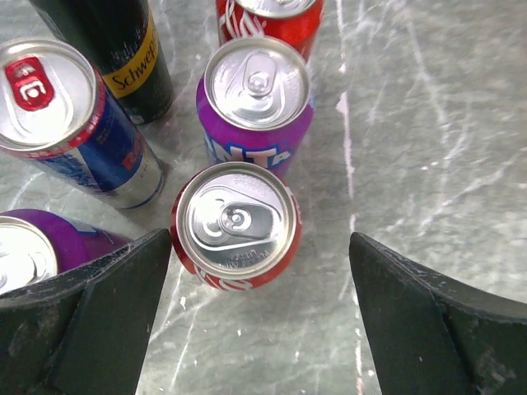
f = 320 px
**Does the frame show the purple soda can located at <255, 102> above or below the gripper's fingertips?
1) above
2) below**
1)

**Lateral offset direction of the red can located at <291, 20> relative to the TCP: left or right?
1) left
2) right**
2)

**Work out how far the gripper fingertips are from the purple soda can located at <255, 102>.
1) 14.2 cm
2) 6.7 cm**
2)

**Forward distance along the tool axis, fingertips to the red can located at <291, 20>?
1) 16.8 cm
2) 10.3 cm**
2)

